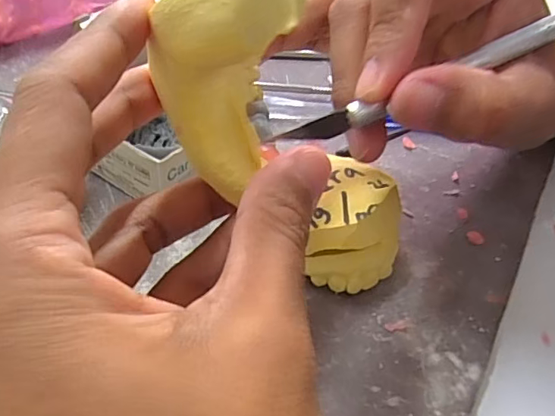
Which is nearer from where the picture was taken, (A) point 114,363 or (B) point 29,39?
(A) point 114,363

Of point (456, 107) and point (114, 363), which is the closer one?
point (114, 363)

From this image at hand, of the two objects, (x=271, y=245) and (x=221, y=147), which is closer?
(x=271, y=245)

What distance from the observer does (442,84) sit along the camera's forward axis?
0.482 feet

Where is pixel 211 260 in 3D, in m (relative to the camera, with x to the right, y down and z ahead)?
(-0.019, 0.015, 0.145)

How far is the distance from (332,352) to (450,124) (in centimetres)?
9.4

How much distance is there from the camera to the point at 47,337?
8.3cm

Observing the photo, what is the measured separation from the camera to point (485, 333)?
0.204 m

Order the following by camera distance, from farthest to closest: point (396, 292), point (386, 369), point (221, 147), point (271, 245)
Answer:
1. point (396, 292)
2. point (386, 369)
3. point (221, 147)
4. point (271, 245)

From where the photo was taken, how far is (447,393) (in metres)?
0.186

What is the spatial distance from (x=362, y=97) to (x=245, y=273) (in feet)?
0.232

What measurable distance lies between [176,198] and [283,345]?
0.067 metres

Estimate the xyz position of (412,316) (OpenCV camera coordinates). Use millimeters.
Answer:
(53, 43, 207)

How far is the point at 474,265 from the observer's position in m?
0.226

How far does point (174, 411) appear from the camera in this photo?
0.277 feet

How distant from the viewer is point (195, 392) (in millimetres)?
88

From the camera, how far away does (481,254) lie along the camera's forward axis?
23.1 centimetres

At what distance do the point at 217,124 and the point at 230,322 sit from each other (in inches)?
2.34

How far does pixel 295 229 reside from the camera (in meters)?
0.120

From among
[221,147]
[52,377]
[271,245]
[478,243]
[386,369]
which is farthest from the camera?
[478,243]

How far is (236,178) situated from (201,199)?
2.0cm

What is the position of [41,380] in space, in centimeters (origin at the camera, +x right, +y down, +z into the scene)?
(-3.8, 2.8, 8.1)
